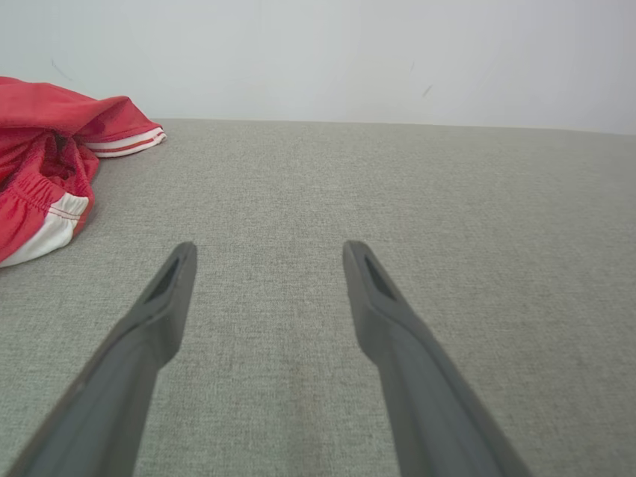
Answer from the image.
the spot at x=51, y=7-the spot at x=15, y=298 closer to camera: The spot at x=15, y=298.
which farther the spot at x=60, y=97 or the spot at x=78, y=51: The spot at x=78, y=51.
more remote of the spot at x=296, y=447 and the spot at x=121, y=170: The spot at x=121, y=170.
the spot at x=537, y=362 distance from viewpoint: 8 inches.
